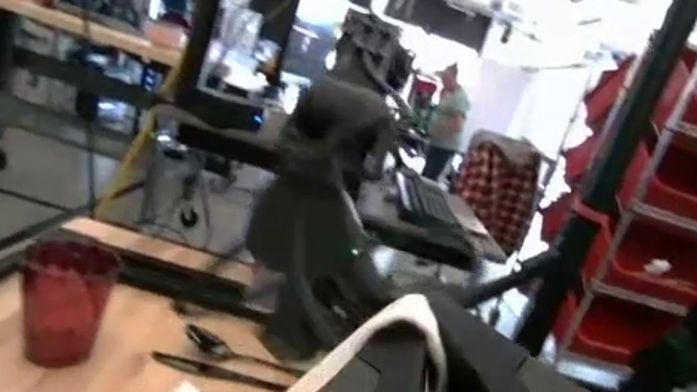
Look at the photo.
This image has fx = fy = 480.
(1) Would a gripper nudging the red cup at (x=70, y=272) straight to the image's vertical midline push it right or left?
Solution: Right
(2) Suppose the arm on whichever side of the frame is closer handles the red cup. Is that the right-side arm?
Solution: No
